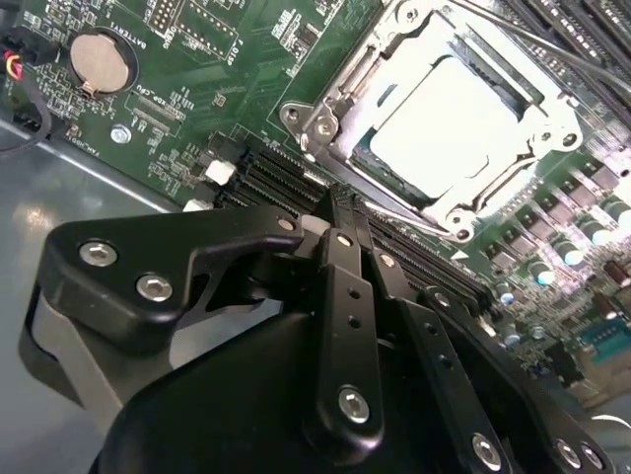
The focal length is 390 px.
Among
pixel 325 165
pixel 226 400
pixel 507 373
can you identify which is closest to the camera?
pixel 226 400

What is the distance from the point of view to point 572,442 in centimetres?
8.0

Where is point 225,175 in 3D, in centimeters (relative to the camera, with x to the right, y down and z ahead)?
(-3.3, -2.2, 14.7)

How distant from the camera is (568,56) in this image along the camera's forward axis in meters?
0.133

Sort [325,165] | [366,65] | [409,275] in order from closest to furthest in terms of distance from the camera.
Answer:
[366,65] < [325,165] < [409,275]

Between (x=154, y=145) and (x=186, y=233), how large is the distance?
0.088 metres

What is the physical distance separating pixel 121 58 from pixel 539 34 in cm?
14.3

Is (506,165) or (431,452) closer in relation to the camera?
(431,452)

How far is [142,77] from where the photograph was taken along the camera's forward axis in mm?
144

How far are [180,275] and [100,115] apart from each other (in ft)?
0.363

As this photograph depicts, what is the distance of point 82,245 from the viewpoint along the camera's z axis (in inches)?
2.78

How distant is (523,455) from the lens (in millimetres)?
80

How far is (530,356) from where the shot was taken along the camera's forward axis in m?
0.227

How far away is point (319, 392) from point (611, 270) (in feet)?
0.611

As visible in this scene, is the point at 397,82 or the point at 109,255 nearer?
the point at 109,255

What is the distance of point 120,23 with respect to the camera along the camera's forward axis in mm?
134

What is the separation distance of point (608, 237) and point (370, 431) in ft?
0.539

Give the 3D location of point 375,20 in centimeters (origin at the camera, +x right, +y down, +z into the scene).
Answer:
(2.0, -7.1, 12.9)

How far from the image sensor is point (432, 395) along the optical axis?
7.3 centimetres

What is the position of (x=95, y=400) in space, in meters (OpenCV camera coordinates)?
(-0.037, 0.028, 0.065)

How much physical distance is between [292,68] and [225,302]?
88 mm

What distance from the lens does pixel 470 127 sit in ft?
0.468

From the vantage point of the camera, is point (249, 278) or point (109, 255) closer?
point (109, 255)
